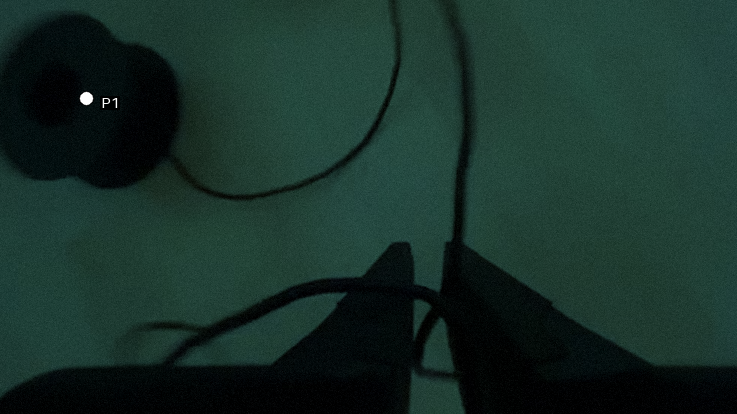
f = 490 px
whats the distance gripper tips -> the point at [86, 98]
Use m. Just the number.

0.146

